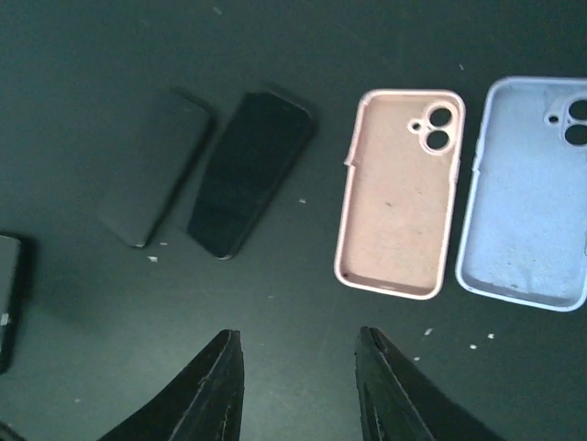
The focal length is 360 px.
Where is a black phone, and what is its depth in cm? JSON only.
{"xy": [266, 135], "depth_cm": 30.7}
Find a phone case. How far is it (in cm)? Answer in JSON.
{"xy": [394, 231], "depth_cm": 26.8}
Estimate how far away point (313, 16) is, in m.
0.31
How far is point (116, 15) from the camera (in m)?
0.38
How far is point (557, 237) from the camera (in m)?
0.23
